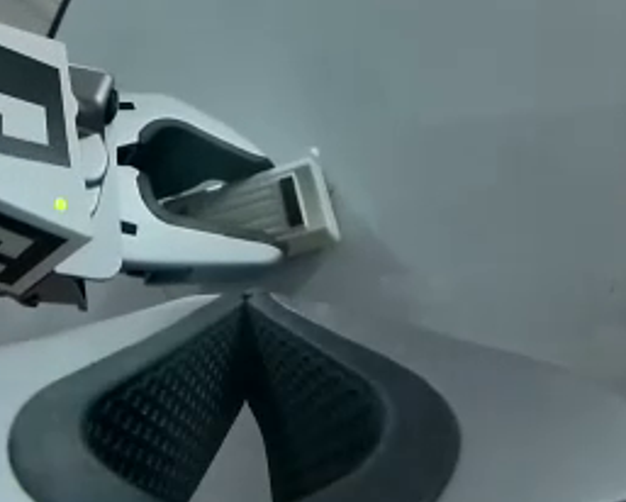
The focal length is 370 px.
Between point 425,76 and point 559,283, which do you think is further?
point 425,76

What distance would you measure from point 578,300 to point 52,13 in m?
3.795

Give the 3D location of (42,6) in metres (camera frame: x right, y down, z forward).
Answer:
(-2.376, -1.938, 2.162)

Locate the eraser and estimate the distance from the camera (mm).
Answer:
[278,201], 216 mm

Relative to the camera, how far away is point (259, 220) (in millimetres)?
219

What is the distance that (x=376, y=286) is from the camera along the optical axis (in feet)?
0.800

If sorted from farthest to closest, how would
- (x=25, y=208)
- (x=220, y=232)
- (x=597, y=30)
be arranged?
(x=597, y=30) > (x=220, y=232) > (x=25, y=208)

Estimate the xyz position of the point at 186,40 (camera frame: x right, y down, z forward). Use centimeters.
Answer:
(-13.0, -20.8, 31.6)

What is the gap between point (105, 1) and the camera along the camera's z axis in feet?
1.223

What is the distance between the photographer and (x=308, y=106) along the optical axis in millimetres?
269

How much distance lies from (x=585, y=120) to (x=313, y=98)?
19.6 cm

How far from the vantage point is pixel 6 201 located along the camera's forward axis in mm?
85

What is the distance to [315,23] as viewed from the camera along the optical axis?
0.274 metres

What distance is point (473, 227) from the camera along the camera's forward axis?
0.753 feet

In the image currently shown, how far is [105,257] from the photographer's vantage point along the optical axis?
0.140 m

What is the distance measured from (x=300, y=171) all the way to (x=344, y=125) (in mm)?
70

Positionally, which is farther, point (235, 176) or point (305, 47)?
point (305, 47)

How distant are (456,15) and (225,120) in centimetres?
21.0
